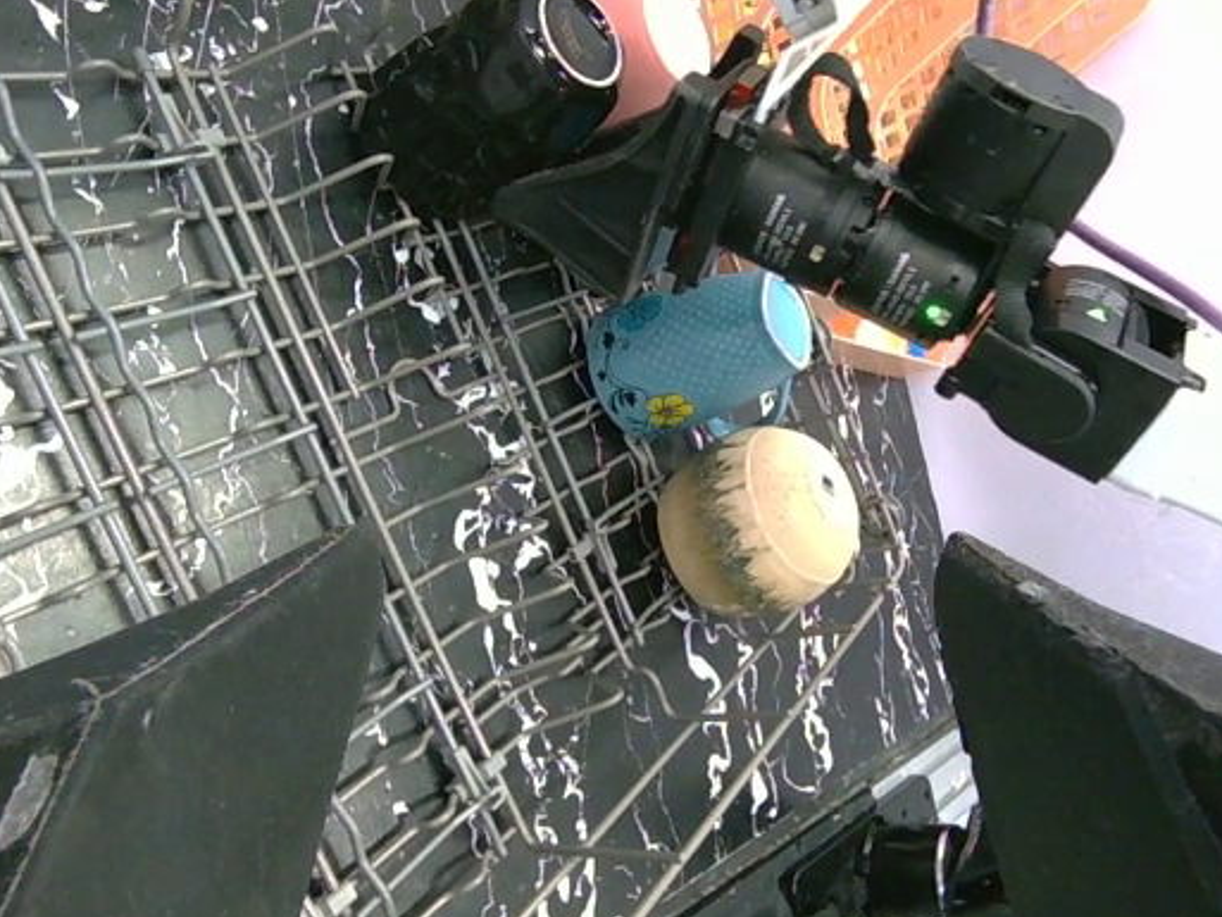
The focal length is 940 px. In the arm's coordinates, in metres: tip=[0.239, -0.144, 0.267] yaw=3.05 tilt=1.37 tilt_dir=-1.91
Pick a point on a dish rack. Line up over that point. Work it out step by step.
Dish rack: at (201, 356)
Going straight down, the gripper lands at: (54, 662)
Gap right in the image: about 0.025 m
Gap up in the image: about 0.119 m
Image right, in the arm's axes = (cos(yaw), sin(yaw)) = (cos(3.05), sin(3.05)) = (-0.996, 0.091)
Image up, in the arm's axes = (-sin(yaw), cos(yaw)) = (-0.091, -0.996)
Move = gap right * image right + gap up * image up = 0.025 * (-0.996, 0.091) + 0.119 * (-0.091, -0.996) = (-0.036, -0.116) m
New position = tip + move = (0.239, -0.144) + (-0.036, -0.116) = (0.203, -0.260) m
Length of the move = sqrt((-0.036)^2 + (-0.116)^2) = 0.121 m
Lined up to begin with (within 0.02 m)? 0.121 >= 0.02, so no
